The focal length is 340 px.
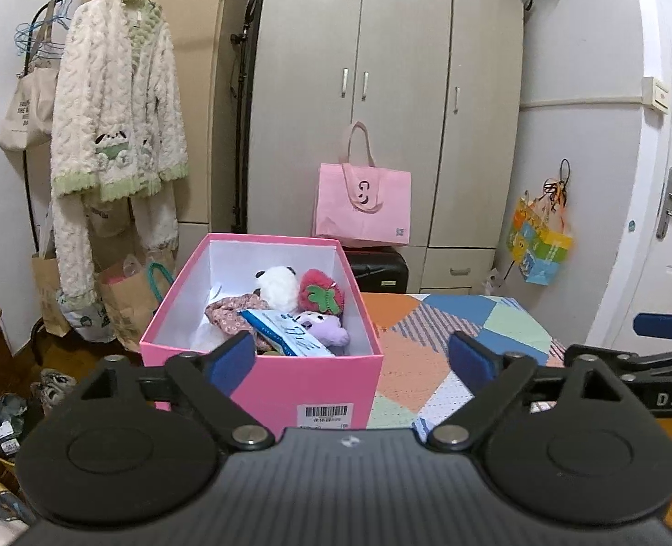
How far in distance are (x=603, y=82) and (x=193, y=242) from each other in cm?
159.0

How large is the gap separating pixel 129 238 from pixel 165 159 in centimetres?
43.4

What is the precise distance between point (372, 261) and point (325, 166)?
0.351m

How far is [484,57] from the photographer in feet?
3.375

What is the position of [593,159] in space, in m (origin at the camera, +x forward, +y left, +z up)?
(0.778, -0.783, 0.336)

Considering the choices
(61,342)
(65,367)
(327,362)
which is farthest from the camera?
(61,342)

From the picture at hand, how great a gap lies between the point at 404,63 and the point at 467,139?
37.6 centimetres

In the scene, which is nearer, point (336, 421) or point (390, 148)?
point (336, 421)

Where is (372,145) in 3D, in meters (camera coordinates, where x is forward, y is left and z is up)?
(1.132, -0.126, 0.444)

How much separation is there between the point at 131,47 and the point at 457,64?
3.664ft

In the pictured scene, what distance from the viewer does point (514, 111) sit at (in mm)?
1132

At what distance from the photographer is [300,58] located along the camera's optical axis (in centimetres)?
97.5

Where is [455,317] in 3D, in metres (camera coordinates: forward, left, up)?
(0.548, -0.200, -0.076)

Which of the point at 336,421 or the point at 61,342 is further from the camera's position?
the point at 61,342

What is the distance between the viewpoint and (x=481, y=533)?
3.6 cm

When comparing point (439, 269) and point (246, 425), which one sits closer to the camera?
point (246, 425)

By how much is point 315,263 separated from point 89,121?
70.3 centimetres

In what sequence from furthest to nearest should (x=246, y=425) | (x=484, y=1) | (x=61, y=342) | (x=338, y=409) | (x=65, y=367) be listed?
(x=61, y=342) > (x=65, y=367) > (x=484, y=1) > (x=338, y=409) > (x=246, y=425)

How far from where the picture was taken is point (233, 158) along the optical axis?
133.9cm

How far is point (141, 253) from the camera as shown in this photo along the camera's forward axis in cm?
119.6

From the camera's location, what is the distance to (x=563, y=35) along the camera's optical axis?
79.6 centimetres

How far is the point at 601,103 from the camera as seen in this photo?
2.291 feet

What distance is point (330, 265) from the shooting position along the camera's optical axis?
0.527 meters
